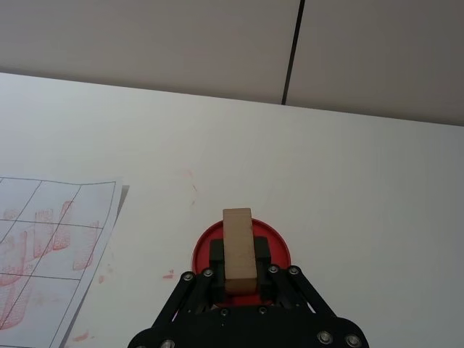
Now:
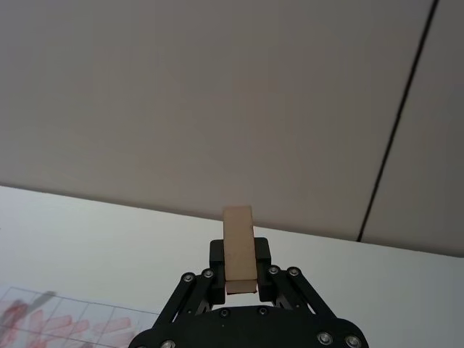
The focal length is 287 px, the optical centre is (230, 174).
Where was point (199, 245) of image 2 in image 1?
[88, 108]
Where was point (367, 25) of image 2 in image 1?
out of view
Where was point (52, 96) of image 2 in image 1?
out of view
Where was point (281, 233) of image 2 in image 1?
[192, 95]
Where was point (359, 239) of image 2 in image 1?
[283, 102]
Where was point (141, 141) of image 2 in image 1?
out of view
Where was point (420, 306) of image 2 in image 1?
[340, 160]
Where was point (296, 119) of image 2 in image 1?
out of view
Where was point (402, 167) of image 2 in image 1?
out of view
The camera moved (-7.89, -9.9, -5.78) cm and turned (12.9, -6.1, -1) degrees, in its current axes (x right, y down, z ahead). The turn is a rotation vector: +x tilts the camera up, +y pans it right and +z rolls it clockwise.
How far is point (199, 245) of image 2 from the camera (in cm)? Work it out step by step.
In image 1: (88, 108)
Lens distortion: small
Corrected for the turn = (88, 108) rotated by (-12.9, 6.1, 1) degrees = (128, 173)
Shift in y = 173 - 245 = -72 px
Pixels from centre = 173 - 174 = -1 px
Depth = (focal length · move down - pixels from centre · move ahead) / shift = (287 · (-9.9) - (-1) · (-5.78)) / (-72) = (-2841.3 - 5.78) / (-72) = -2847.08 / (-72) = 39.5 cm
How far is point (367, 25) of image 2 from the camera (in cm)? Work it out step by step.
In image 1: out of view, so can't triangulate
Depth by eye ≈ 24.7 cm
